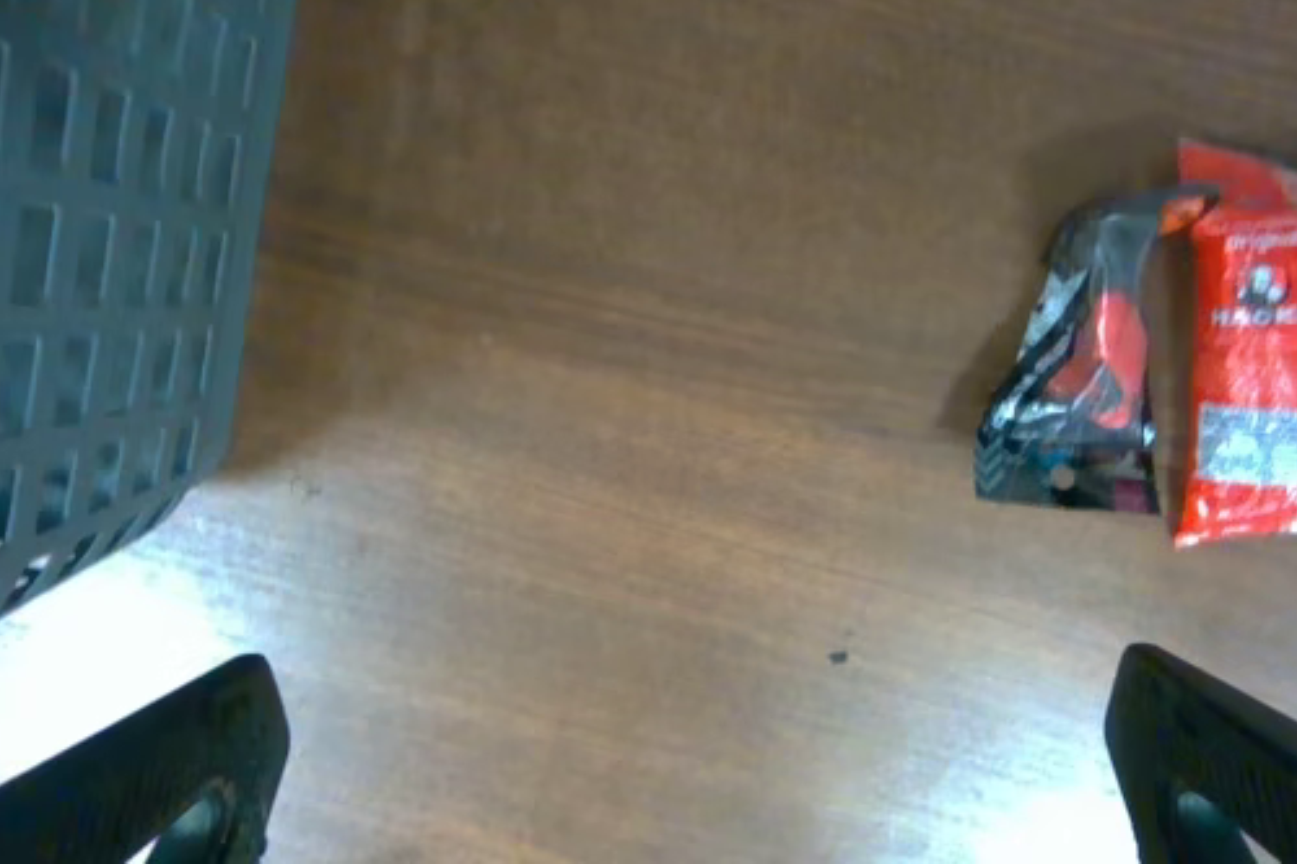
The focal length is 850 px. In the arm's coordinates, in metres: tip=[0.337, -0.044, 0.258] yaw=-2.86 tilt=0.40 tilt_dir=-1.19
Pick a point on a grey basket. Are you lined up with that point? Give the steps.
Grey basket: pixel (81, 45)
Going straight down, the gripper lands at: (727, 438)
Gap right in the image ≈ -0.173 m
Gap up in the image ≈ 0.120 m
Image right, in the arm's axes = (cos(yaw), sin(yaw)) = (cos(-2.86), sin(-2.86)) = (-0.961, -0.278)
Image up, in the arm's axes = (-sin(yaw), cos(yaw)) = (0.278, -0.961)
Move = gap right × image right + gap up × image up = -0.173 × (-0.961, -0.278) + 0.120 × (0.278, -0.961) = (0.200, -0.067) m
Target = tip + move = (0.337, -0.044) + (0.200, -0.067) = (0.537, -0.111) m
Length of the move = √(0.200² + (-0.067)²) = 0.211 m
Lined up (within 0.02 m)? 0.211 ≥ 0.02, so no
